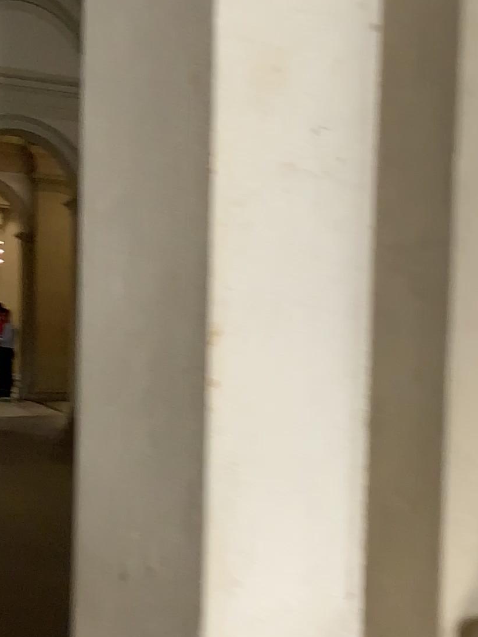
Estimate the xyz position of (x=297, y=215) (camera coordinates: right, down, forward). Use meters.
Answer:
(0.06, -0.10, 0.93)

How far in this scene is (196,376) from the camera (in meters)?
0.95

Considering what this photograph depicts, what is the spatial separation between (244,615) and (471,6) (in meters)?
0.64

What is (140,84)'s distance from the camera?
1.23 metres

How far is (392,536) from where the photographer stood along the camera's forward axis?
90 centimetres

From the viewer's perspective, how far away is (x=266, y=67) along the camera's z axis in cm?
94

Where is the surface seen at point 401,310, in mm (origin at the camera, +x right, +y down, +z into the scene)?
(157, -7, 898)

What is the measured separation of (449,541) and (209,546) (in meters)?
0.24

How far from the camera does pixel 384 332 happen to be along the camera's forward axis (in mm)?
891

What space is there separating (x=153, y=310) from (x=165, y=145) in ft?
0.60

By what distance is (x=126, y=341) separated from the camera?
114 cm

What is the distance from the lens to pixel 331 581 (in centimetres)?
95

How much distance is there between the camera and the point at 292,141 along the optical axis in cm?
93

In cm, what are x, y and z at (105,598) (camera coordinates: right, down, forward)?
(-17, 35, 114)

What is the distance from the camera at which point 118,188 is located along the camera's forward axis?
119 centimetres
